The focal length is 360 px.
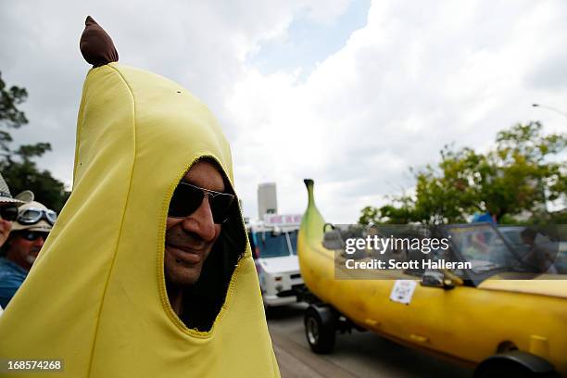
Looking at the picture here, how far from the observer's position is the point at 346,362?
16.4 feet

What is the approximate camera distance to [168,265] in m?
1.08

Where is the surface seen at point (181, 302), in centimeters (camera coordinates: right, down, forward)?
(-37, 41, 128)

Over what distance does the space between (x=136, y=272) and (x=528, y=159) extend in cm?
2745

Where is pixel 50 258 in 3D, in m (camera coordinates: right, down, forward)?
(-0.54, 0.16, 0.82)

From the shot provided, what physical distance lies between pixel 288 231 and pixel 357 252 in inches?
173

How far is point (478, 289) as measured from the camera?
11.0 ft

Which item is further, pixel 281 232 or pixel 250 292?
pixel 281 232

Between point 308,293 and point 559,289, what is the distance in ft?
14.7

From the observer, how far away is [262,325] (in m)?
1.26

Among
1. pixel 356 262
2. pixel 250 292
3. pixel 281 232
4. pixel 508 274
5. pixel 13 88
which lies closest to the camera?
pixel 250 292

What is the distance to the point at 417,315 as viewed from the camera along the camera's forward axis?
149 inches

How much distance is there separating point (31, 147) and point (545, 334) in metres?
25.9

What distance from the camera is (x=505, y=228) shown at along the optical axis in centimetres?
392

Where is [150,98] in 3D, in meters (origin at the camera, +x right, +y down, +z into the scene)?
(-0.41, -0.28, 1.10)

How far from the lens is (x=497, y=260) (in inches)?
141

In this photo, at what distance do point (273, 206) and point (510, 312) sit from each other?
14.7 metres

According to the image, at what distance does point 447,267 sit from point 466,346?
0.77 m

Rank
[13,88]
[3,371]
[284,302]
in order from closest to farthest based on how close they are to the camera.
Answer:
[3,371]
[284,302]
[13,88]

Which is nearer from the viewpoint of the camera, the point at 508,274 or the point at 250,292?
the point at 250,292

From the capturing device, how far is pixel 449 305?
3480 millimetres

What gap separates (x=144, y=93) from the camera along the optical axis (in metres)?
1.11

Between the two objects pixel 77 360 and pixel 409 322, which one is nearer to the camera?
pixel 77 360
